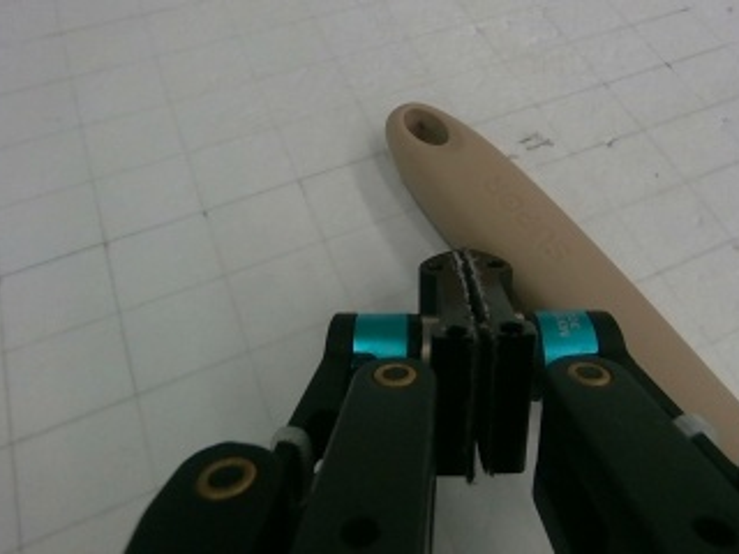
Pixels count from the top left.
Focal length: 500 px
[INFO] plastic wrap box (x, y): Not in this picture
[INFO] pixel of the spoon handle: x=564, y=278
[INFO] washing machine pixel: No washing machine visible
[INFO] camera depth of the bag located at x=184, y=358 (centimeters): No bag in this image
